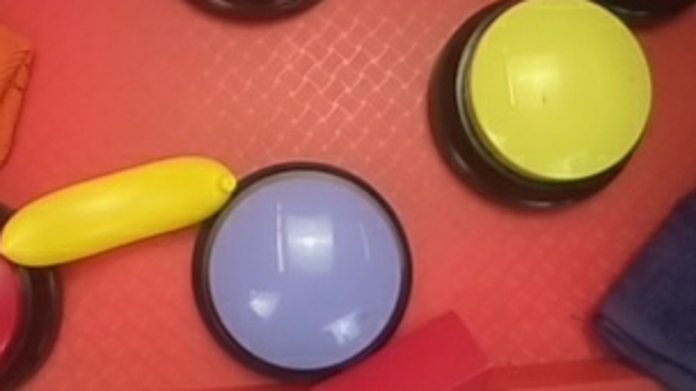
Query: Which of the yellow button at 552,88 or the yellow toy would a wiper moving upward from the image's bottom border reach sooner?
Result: the yellow toy
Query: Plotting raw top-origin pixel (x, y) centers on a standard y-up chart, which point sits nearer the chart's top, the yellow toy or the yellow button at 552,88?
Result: the yellow toy
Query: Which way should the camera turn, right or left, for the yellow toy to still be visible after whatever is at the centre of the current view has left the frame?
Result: left
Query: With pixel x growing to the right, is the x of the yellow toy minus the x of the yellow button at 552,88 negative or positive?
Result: negative
